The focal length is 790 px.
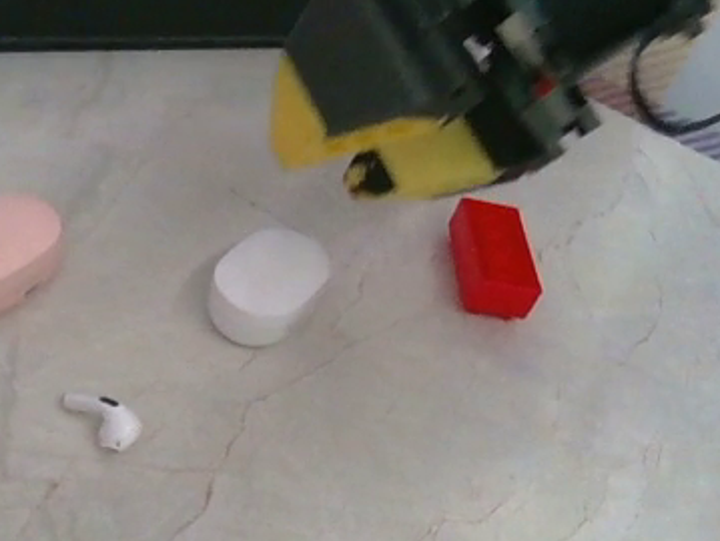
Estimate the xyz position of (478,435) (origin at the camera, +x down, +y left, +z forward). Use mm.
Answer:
(69, -49, 332)

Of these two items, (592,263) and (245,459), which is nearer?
(245,459)

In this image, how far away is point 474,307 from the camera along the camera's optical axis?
1.251ft

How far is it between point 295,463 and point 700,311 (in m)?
0.261

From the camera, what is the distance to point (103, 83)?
443mm

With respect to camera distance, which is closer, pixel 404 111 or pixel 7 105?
pixel 404 111

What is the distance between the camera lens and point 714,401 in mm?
393

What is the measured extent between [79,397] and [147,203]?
12.8 centimetres

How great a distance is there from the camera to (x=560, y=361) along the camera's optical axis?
382mm

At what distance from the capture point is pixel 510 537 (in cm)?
29.9

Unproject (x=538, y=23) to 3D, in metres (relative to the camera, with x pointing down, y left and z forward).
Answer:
(-0.073, -0.052, 0.245)

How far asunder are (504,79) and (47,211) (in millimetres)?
187

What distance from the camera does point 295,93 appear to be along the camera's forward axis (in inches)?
10.64

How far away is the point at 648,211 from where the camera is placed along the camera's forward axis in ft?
1.669

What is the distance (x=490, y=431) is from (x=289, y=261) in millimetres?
111

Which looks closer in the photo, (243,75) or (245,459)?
(245,459)

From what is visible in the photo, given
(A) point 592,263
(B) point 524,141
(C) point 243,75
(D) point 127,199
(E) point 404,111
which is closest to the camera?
(E) point 404,111

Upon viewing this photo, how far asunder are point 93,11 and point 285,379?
0.266m

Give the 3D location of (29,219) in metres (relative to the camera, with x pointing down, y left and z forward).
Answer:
(-0.021, 0.136, 0.312)

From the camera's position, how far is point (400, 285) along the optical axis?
38.8cm

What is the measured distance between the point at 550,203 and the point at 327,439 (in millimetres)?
239

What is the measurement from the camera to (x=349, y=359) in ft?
1.121

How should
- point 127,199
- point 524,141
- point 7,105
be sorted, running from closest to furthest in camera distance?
point 524,141 < point 127,199 < point 7,105
